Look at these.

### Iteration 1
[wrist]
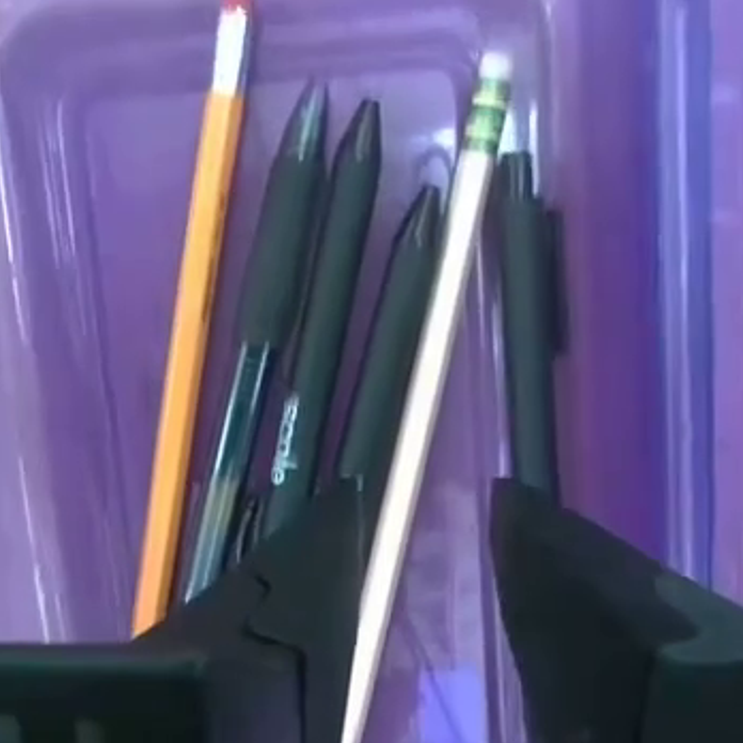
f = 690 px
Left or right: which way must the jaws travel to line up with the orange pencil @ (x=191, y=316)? Left
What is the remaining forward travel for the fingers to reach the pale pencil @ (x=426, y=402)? Roughly 3.9cm
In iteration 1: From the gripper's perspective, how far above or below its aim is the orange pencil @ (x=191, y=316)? 1.8cm up

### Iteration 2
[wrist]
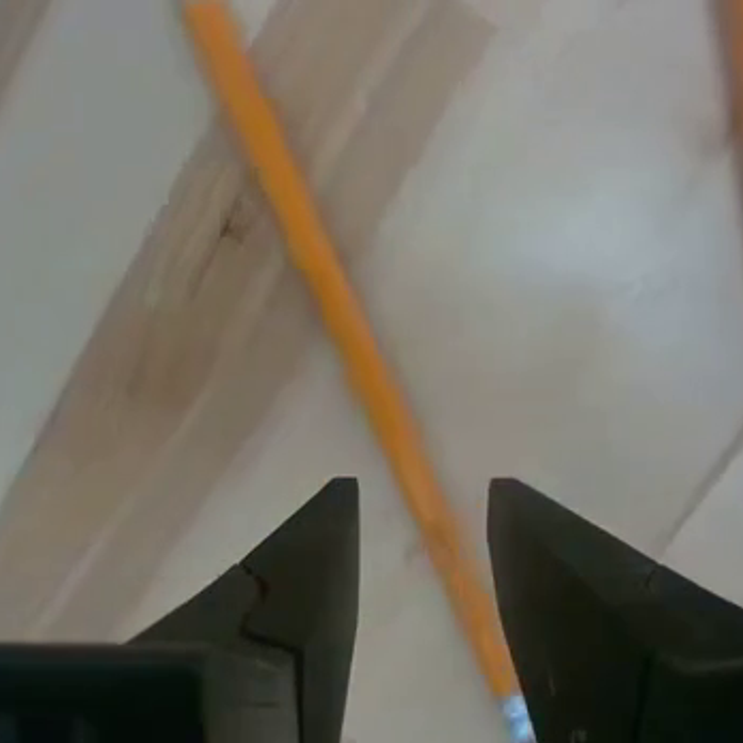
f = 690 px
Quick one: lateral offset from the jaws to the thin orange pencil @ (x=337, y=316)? 1.5cm to the left
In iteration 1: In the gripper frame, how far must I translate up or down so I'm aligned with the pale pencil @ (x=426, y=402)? 0.1cm up

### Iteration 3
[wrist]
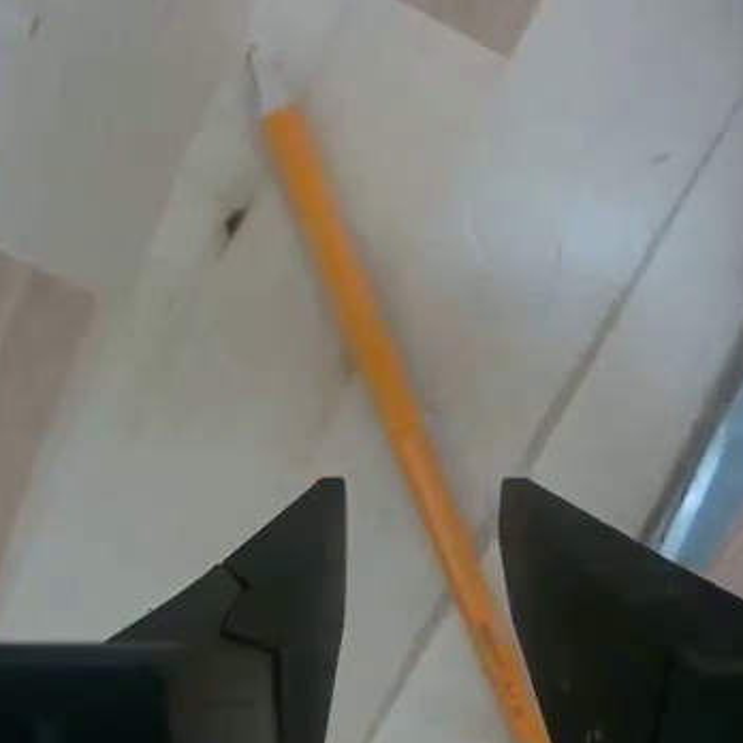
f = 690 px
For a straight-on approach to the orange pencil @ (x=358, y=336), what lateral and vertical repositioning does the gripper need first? 1.1cm to the left, 1.7cm up
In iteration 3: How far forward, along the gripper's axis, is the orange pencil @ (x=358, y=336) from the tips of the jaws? Roughly 3.5cm
